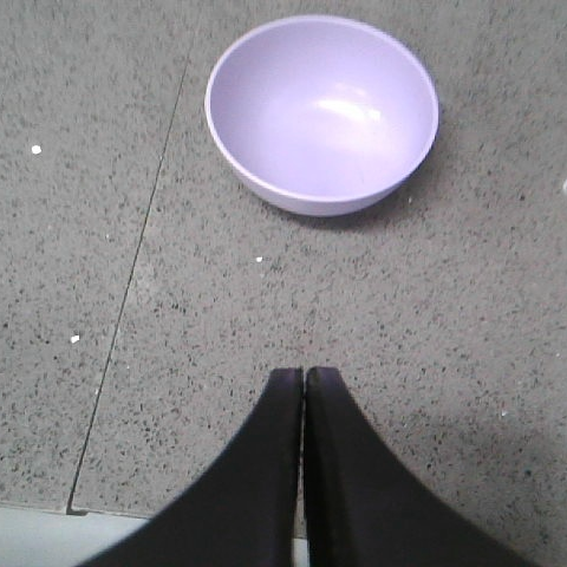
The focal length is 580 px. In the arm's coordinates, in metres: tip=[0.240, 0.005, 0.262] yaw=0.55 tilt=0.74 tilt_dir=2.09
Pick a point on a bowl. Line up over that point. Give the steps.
Bowl: pixel (321, 112)
Where the gripper would land: (285, 458)
Gap right in the picture ≈ 0.018 m
Gap up in the picture ≈ 0.218 m
Picture right, in the arm's axes = (cos(yaw), sin(yaw)) = (cos(0.55), sin(0.55)) = (0.853, 0.523)
Picture up, in the arm's axes = (-sin(yaw), cos(yaw)) = (-0.523, 0.853)
Move = gap right × picture right + gap up × picture up = 0.018 × (0.853, 0.523) + 0.218 × (-0.523, 0.853) = (-0.099, 0.195) m
Target = tip + move = (0.240, 0.005) + (-0.099, 0.195) = (0.141, 0.200) m
Length of the move = √((-0.099)² + 0.195²) = 0.219 m
Already lined up (within 0.02 m)? 0.219 ≥ 0.02, so no
